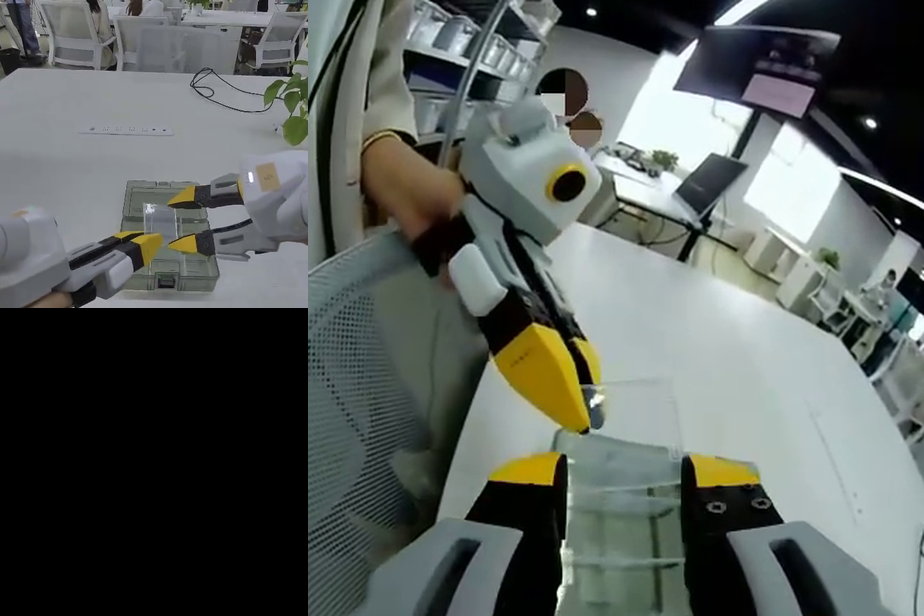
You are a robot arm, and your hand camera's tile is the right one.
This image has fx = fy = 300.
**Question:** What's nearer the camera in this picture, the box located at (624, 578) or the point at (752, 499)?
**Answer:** The point at (752, 499).

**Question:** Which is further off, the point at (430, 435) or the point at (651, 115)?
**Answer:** The point at (651, 115).

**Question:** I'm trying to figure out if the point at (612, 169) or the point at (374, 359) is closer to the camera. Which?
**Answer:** The point at (374, 359).

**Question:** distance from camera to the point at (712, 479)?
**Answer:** 8.1 centimetres.

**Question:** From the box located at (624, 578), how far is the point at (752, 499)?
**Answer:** 19.9 centimetres.

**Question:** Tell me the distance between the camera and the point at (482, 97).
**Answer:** 12.7 centimetres.

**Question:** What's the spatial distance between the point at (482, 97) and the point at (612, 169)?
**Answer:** 221.4 centimetres.

